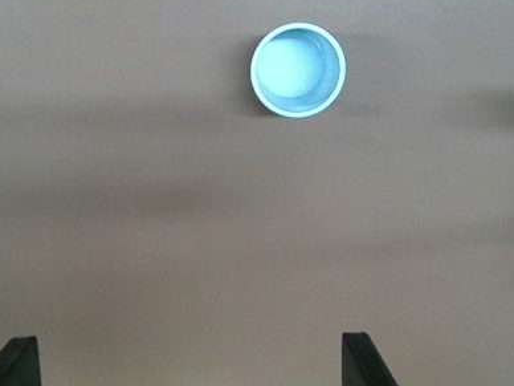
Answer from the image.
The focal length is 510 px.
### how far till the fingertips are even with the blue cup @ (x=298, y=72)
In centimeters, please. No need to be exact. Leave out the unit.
43

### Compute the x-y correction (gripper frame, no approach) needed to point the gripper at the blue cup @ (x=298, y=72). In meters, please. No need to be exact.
right 0.10, up 0.10

